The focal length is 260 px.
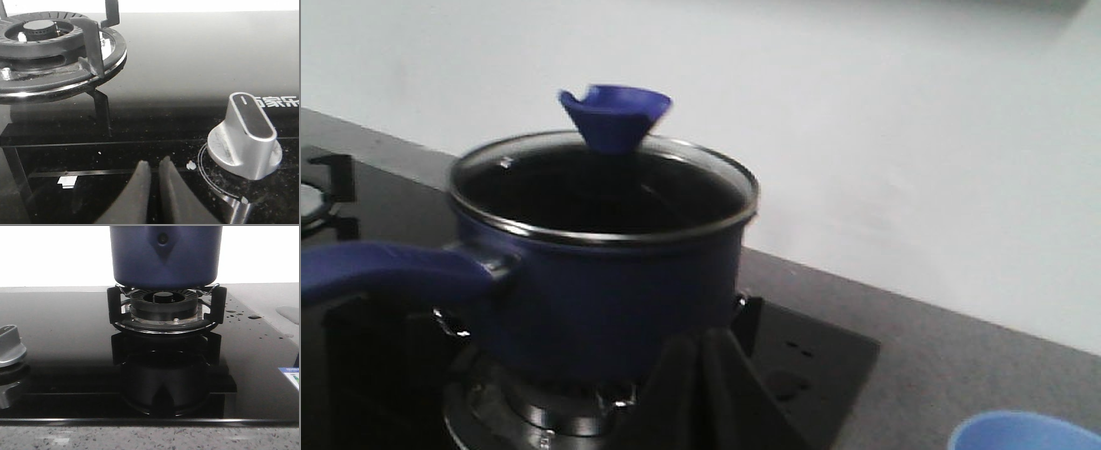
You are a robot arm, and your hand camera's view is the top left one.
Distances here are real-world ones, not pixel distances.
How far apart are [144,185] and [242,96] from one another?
97mm

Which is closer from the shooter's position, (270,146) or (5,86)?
(270,146)

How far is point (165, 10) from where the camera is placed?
0.557 metres

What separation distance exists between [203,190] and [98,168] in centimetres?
6.7

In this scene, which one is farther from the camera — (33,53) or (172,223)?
(33,53)

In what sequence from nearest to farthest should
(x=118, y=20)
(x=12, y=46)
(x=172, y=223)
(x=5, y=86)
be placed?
(x=172, y=223)
(x=5, y=86)
(x=12, y=46)
(x=118, y=20)

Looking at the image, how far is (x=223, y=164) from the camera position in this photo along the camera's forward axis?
0.147 meters

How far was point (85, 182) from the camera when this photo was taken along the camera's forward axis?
0.160 m

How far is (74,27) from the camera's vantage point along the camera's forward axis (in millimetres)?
314

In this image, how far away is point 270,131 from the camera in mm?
130

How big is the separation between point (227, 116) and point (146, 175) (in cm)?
8.5

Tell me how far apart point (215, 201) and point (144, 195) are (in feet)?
0.256

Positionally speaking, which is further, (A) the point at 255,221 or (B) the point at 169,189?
(A) the point at 255,221

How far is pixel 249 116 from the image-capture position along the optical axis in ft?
0.461

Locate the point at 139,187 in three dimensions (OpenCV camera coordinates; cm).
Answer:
(-0.3, 2.4, 8.4)

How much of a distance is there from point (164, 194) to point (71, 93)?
0.615 feet

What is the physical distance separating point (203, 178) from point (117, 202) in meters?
0.093

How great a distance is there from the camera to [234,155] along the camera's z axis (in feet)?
0.473

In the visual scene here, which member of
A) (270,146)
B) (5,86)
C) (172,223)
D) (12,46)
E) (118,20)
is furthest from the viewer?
(118,20)

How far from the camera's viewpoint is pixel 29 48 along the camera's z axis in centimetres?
26.2

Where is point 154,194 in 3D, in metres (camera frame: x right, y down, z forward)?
(0.002, 0.031, 0.099)

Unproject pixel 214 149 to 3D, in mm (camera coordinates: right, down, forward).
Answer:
(38, 22, 153)

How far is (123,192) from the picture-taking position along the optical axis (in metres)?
0.082
